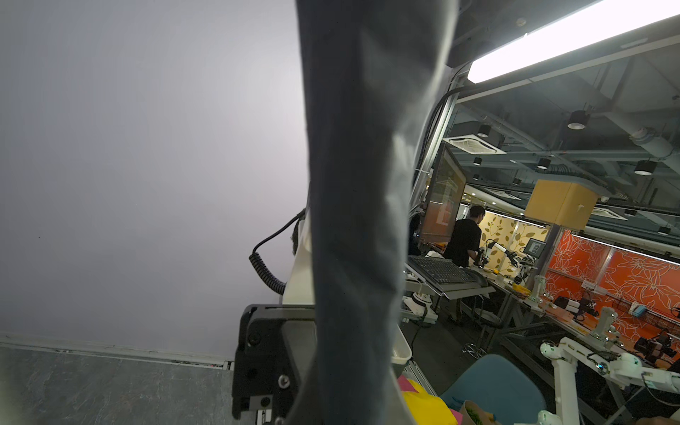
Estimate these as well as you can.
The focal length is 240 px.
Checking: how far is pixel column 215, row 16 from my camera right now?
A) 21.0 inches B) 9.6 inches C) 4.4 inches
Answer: A
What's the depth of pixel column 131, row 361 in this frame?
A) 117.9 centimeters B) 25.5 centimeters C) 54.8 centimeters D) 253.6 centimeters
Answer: C
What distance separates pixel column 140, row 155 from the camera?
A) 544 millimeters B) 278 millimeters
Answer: A
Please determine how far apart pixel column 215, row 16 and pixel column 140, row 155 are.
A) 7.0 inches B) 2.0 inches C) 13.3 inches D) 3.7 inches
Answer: C
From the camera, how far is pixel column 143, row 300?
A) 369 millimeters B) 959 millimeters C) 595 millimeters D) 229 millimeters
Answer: C
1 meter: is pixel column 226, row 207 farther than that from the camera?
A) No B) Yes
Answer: A
